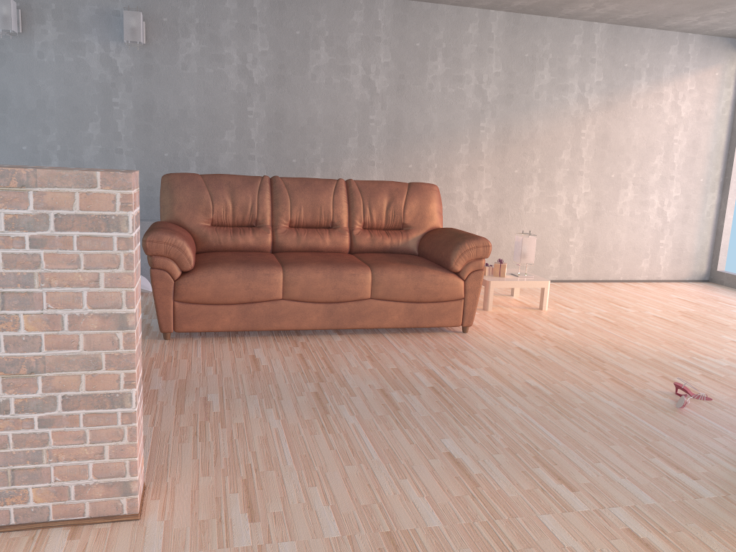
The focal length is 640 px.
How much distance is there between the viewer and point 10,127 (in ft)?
16.1

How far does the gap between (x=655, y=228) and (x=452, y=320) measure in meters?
3.41

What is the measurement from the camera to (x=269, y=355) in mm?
3613

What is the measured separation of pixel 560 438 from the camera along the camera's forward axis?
2.70 metres

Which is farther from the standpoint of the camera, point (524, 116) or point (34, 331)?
point (524, 116)

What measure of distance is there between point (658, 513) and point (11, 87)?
5.09m

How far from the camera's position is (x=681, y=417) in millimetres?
3008

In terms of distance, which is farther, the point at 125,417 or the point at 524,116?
the point at 524,116

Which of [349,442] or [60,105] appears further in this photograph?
[60,105]

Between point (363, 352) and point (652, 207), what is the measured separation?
4.15 m

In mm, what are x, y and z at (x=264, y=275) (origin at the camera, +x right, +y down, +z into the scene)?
(-626, -2, 3844)

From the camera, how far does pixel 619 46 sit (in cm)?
604

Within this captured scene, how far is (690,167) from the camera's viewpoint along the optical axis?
6492 millimetres

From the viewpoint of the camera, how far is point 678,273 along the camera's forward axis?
671cm

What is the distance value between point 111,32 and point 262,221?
6.62 feet

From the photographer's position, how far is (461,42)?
5653 millimetres

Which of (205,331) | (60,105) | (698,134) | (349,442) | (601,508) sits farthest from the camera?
(698,134)

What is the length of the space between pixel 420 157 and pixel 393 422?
3.46 metres

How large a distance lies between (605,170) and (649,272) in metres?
1.21

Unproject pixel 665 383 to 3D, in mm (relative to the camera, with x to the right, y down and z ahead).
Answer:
(1621, 586, 3477)

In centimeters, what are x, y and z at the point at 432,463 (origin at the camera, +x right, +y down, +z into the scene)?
(24, 71, 242)

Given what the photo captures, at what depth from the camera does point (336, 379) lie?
10.8 feet

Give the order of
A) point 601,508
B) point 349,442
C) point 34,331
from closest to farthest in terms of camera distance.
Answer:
point 34,331 → point 601,508 → point 349,442
